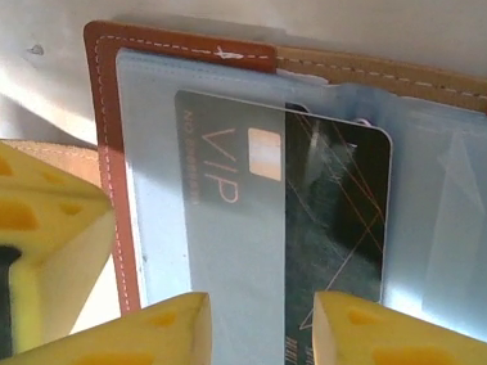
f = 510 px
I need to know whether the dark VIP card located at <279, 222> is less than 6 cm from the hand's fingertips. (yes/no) Yes.
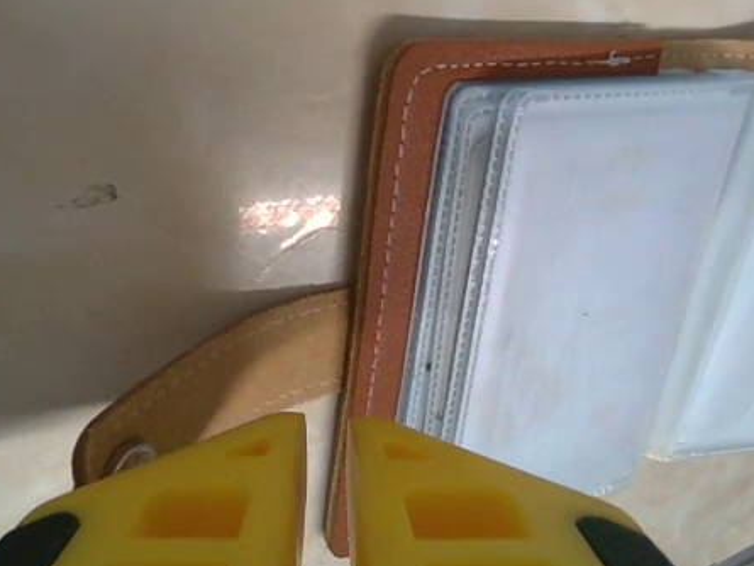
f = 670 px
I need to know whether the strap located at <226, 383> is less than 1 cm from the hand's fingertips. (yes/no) No.
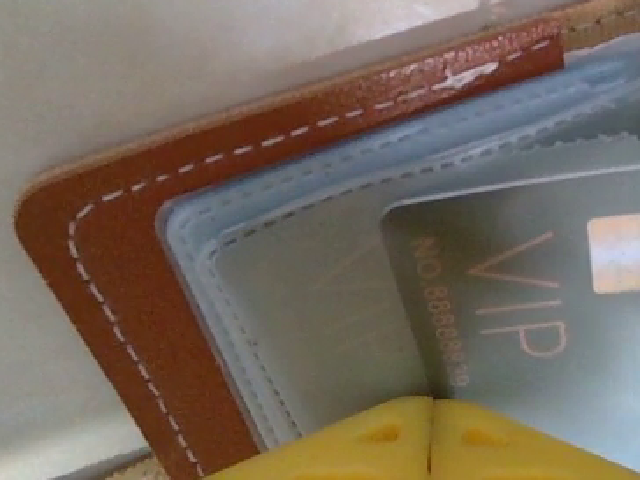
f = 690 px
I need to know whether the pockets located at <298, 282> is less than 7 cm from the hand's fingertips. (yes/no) Yes.
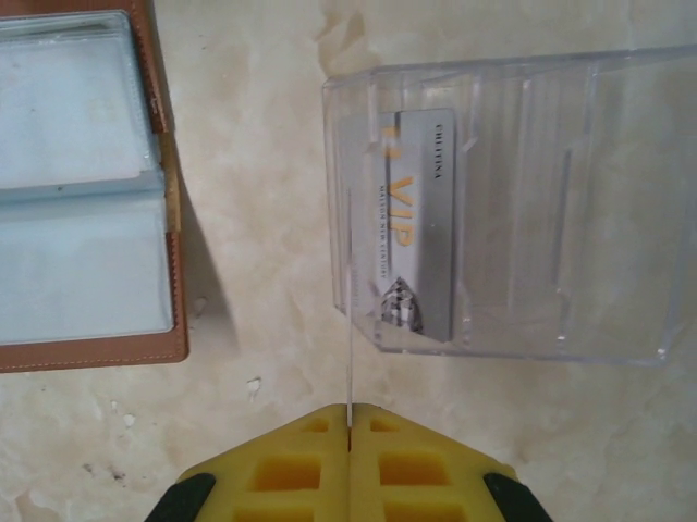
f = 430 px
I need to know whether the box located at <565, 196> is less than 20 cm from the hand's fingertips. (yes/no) Yes.
